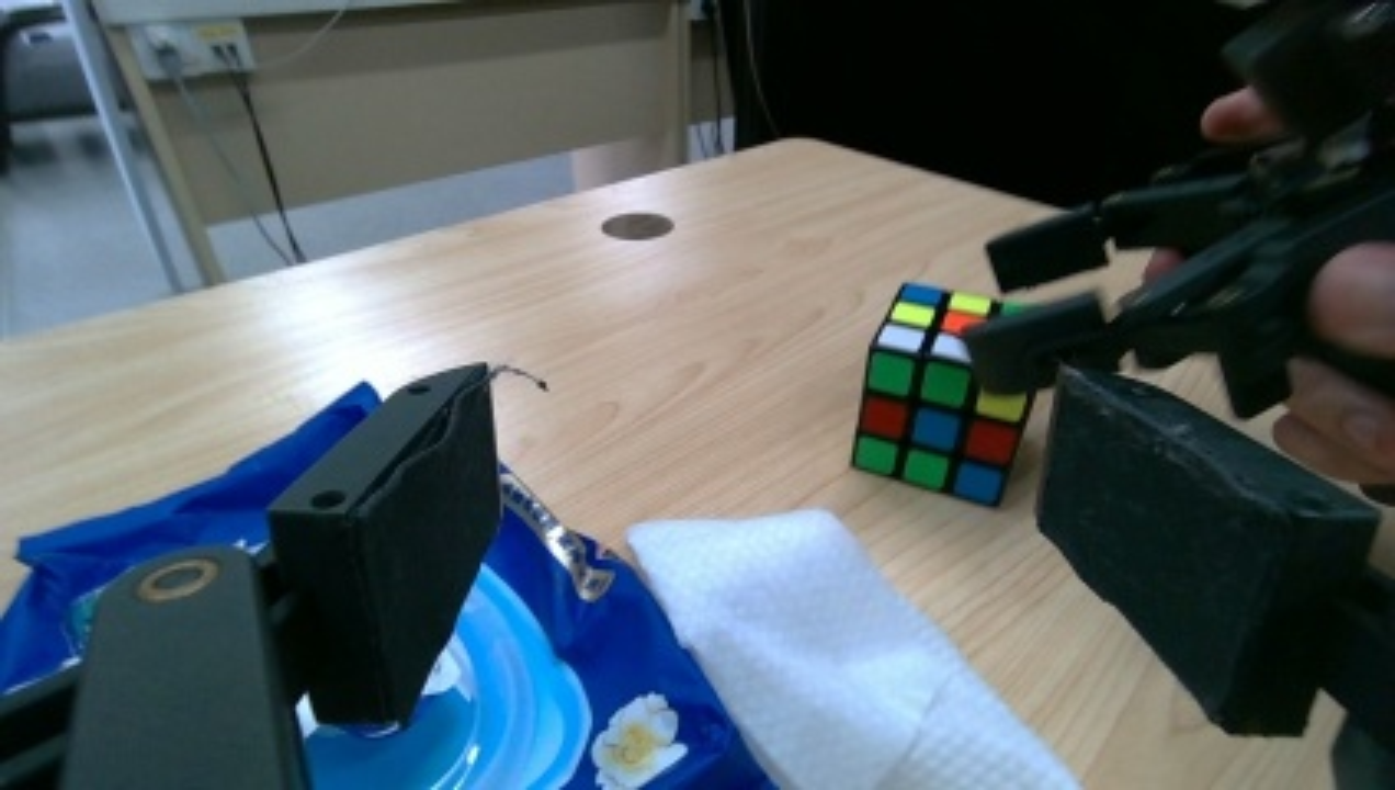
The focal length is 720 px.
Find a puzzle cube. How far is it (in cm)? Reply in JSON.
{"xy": [936, 439], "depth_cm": 25.7}
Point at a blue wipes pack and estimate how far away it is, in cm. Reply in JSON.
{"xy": [567, 699], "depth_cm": 17.0}
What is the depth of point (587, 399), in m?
0.319
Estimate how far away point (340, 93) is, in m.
1.373
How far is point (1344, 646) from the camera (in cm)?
6.2
